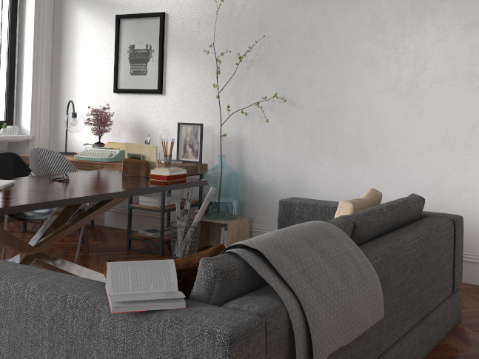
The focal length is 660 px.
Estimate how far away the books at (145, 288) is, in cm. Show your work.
Opposite edges: (105, 288), (177, 283)
Physical size ≈ 23.5 cm
Apparent size = √((177 − 105)² + (288 − 283)²) = 72 px
Depth = focal length × physical size / apparent size = 660 × 23.5 / 72 = 215.4 cm
